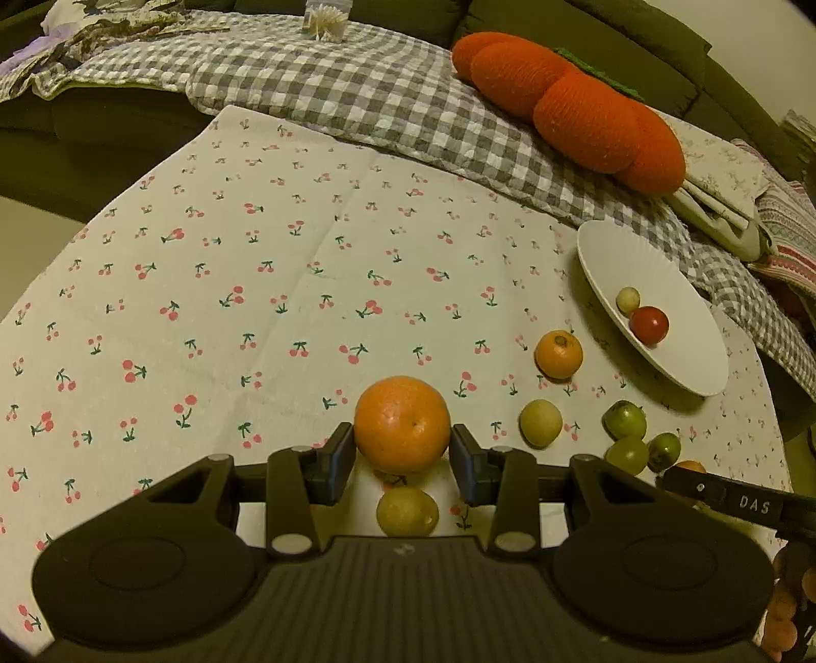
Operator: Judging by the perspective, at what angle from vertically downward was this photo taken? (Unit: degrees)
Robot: 40°
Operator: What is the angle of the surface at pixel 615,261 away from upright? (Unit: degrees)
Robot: 64°
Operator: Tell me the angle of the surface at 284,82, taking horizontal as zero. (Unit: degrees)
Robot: 40°
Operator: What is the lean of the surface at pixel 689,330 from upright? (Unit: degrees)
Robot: 61°
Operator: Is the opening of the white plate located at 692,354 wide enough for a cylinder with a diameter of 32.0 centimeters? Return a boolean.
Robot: false
